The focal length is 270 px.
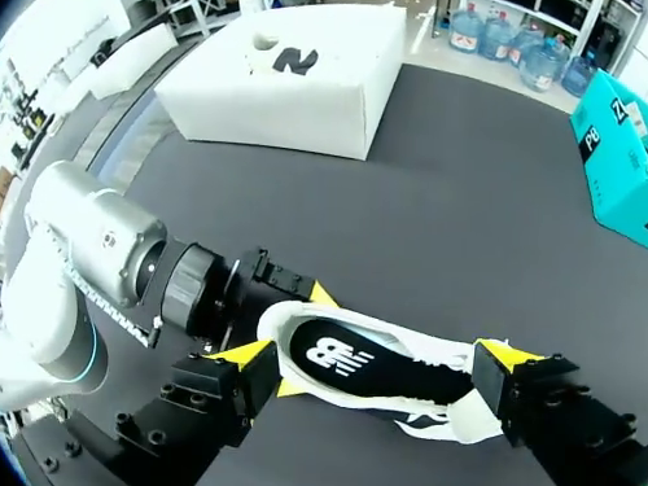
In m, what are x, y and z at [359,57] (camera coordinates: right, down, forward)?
(0.050, -0.348, 0.423)

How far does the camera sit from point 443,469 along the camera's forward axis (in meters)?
0.208

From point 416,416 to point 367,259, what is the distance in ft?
0.616

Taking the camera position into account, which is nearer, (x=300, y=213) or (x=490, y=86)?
(x=300, y=213)

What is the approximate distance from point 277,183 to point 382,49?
0.236 m

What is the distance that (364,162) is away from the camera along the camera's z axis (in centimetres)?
38.1

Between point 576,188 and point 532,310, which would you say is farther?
point 576,188

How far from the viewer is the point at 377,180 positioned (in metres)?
0.365

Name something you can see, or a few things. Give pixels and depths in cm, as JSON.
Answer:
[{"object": "dark insole", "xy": [358, 370], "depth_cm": 23.7}]

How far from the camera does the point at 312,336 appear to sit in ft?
0.823

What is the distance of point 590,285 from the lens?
0.246 m

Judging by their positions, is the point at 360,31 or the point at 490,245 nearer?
the point at 490,245

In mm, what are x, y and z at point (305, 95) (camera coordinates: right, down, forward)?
(-30, -178, 297)

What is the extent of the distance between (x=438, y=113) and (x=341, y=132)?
0.198 metres

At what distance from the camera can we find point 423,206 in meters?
0.339

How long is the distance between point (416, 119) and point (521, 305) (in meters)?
0.331

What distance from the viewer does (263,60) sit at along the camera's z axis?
1.484 ft

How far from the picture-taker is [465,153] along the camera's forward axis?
36.3 centimetres
